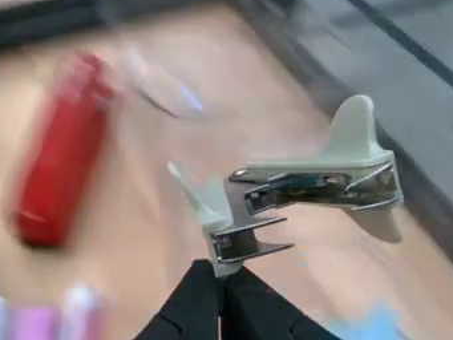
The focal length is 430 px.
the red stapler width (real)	5.0 cm.
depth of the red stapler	31.9 cm.
